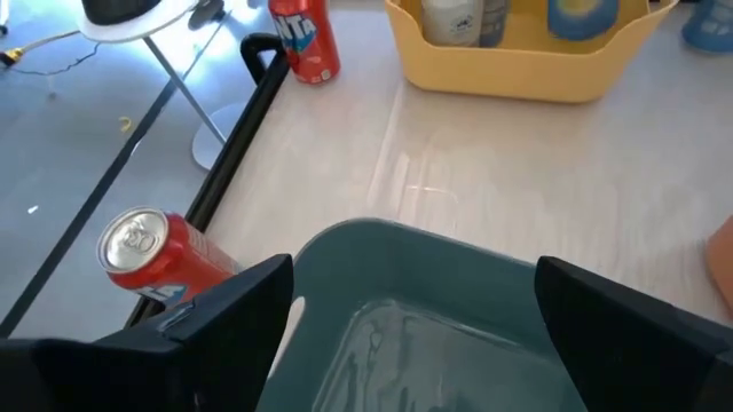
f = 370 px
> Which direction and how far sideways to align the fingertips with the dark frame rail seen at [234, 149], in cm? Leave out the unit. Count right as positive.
-18.1
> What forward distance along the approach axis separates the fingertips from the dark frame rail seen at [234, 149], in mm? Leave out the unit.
362
